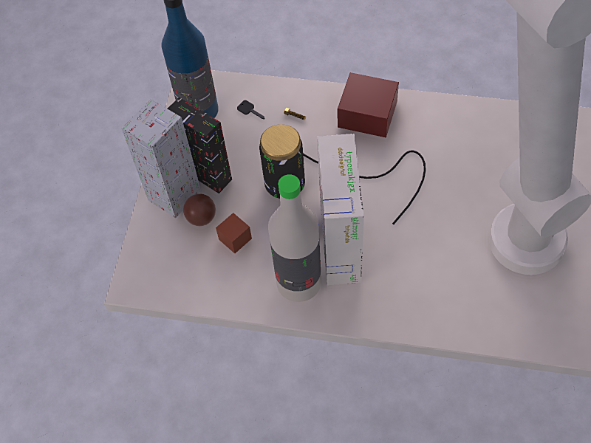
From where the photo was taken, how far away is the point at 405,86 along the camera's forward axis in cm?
255.0

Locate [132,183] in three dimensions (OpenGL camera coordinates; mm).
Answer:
(-461, 108, -2418)

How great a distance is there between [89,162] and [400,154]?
119.5 centimetres

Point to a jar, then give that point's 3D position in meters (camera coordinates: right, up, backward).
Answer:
(281, 156), at (-0.024, 0.107, -1.414)

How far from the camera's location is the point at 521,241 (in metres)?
1.393

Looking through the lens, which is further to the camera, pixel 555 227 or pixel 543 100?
pixel 555 227

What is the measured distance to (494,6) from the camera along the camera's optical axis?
2697 millimetres

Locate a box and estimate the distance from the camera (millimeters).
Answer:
[367,105], 1554 millimeters

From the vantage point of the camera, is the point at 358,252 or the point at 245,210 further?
the point at 245,210

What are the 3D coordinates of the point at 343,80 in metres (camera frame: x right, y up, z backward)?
(0.143, 0.424, -2.572)

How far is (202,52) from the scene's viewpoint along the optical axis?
1.475 meters

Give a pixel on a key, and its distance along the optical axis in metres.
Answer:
(248, 108), 1.632 metres

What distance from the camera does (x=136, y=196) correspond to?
239.6 cm

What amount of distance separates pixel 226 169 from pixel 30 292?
38.61 inches

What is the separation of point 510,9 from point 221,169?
60.85 inches

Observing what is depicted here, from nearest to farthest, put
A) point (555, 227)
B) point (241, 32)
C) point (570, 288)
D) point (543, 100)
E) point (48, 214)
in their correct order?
point (543, 100) → point (555, 227) → point (570, 288) → point (48, 214) → point (241, 32)

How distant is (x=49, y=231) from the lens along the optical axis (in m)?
2.350

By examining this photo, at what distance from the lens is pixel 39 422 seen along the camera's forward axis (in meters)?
2.072

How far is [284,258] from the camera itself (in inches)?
51.12

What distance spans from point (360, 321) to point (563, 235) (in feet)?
1.210
